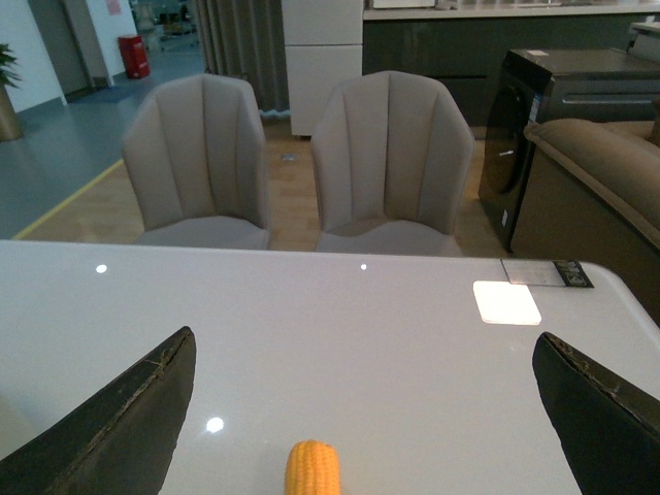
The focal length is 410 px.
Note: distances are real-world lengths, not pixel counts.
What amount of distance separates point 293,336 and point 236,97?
0.786m

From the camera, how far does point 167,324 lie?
0.620 meters

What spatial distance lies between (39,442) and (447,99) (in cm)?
116.1

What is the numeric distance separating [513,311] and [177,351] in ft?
2.063

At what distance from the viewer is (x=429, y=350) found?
568 mm

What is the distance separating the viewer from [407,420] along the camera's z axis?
1.554 ft

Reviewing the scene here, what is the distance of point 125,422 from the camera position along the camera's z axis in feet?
0.231

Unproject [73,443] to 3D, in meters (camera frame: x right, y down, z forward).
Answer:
(-0.040, 0.030, 0.064)

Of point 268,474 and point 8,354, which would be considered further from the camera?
point 8,354

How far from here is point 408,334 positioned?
59.3 centimetres

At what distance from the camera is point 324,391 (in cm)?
50.9

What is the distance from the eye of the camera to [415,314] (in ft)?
2.069

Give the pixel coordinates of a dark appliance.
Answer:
(557,103)

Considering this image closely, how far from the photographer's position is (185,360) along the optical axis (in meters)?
0.092

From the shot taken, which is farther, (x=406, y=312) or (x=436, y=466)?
(x=406, y=312)

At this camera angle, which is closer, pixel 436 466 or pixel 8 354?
pixel 436 466

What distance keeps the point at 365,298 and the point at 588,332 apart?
12.95 inches

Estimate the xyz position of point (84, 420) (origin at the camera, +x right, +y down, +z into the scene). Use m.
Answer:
(-0.041, 0.028, 0.068)
